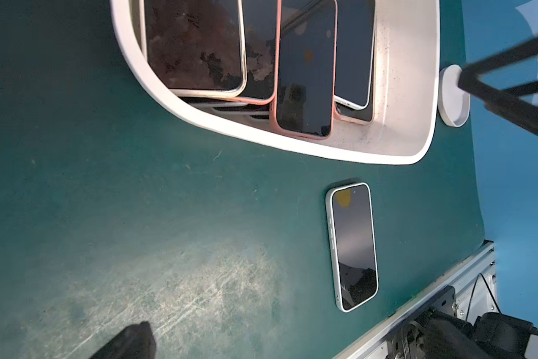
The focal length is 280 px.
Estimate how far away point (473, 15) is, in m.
0.585
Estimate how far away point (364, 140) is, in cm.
38.8
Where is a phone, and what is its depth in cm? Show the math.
Pixel: (350, 224)
Opposite edges: (346, 186), (358, 306)
Apparent size = √((358 - 346)² + (306 - 186)²) = 121 px
Real size ≈ 15.0 cm
Depth = focal length × real size / apparent size = 280 × 15.0 / 121 = 34.7 cm
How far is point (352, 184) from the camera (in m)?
0.364
